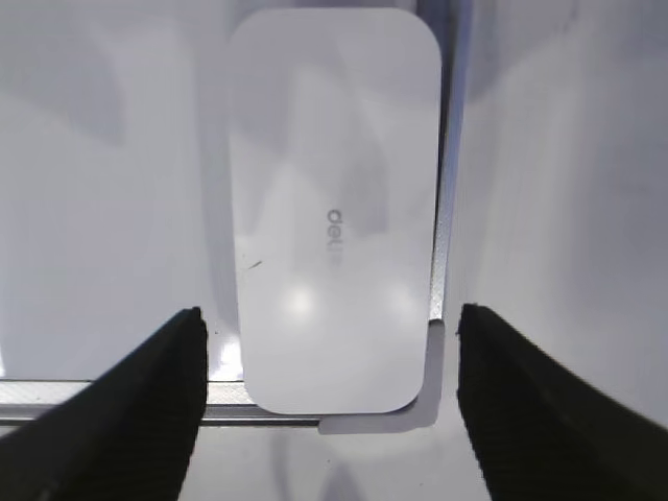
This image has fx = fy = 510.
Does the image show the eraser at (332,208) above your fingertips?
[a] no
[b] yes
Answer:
[b]
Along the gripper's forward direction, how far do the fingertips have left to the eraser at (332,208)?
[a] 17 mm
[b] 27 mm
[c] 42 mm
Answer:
[c]
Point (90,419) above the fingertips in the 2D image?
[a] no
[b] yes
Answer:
[a]
